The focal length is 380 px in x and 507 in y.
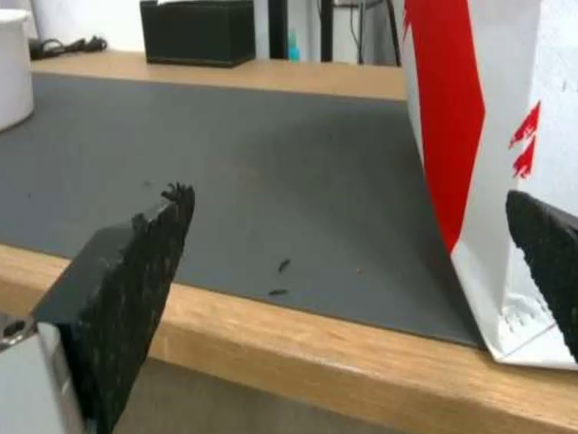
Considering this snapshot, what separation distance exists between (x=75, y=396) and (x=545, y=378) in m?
0.197

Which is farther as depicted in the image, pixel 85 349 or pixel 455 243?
pixel 455 243

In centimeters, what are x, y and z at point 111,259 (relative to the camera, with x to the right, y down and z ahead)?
(-4.0, 0.7, 8.8)

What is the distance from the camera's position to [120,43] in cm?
96.8

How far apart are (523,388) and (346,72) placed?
582mm

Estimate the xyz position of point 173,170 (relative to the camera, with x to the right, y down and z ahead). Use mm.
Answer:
(-108, -33, 363)

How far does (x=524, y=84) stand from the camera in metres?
0.157

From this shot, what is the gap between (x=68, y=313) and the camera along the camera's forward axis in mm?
76

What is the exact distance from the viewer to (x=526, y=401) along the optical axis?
16.8 cm

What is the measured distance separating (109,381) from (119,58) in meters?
0.891

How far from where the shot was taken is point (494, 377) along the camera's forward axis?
179 millimetres

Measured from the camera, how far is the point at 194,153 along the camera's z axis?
15.55 inches

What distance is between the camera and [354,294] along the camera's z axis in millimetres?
227

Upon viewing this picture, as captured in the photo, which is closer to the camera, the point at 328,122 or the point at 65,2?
the point at 328,122

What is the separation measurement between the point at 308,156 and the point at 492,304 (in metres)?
0.217

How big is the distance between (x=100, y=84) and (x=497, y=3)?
651 millimetres

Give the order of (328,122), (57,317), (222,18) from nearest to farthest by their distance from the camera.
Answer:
(57,317) < (328,122) < (222,18)

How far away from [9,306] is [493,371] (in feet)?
0.959

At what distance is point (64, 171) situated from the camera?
37.3cm

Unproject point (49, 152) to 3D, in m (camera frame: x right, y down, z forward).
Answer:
(-0.251, -0.052, 0.413)

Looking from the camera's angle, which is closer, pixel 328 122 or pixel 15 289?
pixel 15 289

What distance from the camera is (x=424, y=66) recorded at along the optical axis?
0.685ft

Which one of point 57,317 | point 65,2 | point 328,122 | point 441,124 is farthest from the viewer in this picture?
point 65,2
